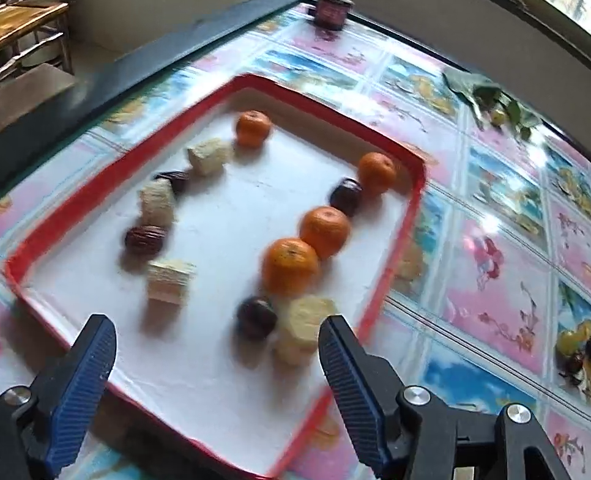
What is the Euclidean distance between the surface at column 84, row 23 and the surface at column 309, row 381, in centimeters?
213.3cm

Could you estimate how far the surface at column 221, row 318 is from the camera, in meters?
0.232m

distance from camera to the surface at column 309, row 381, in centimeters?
22.4cm

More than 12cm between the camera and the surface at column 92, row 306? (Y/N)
Y

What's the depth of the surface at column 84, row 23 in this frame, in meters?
1.547m

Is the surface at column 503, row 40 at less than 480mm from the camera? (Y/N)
N

